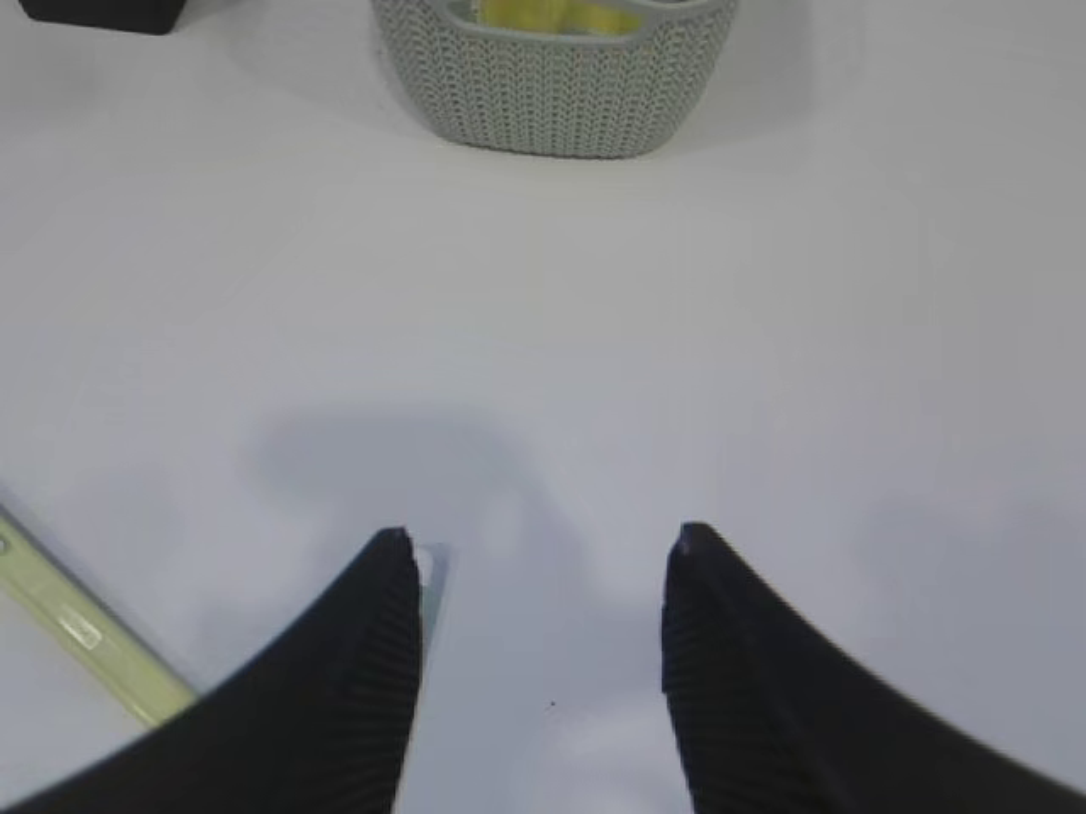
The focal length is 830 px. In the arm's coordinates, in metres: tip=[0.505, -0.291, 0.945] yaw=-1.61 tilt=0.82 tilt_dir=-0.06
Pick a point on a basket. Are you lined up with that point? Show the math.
Basket: pixel (499, 89)
Where the gripper would land, going straight down: (521, 648)
Error right in the image ≈ -0.007 m
Error up in the image ≈ 0.213 m
Image right, in the arm's axes = (cos(yaw), sin(yaw)) = (cos(-1.61), sin(-1.61)) = (-0.039, -0.999)
Image up, in the arm's axes = (-sin(yaw), cos(yaw)) = (0.999, -0.039)
Move = error right × image right + error up × image up = -0.007 × (-0.039, -0.999) + 0.213 × (0.999, -0.039) = (0.213, -0.001) m
Target = tip + move = (0.505, -0.291) + (0.213, -0.001) = (0.718, -0.292) m
Length of the move = √(0.213² + (-0.001)²) = 0.213 m
Lined up (within 0.02 m)? 0.213 ≥ 0.02, so no
